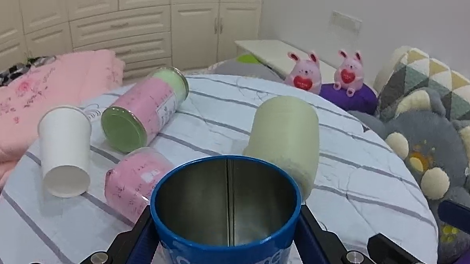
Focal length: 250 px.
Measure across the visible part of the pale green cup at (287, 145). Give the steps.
True size ≈ 7.1 cm
Edge pixels: (250, 134), (319, 156)
Apparent size = √((319 - 250)² + (156 - 134)²) = 72 px
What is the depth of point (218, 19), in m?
1.800
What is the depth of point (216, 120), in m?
0.344
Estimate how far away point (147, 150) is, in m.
0.202
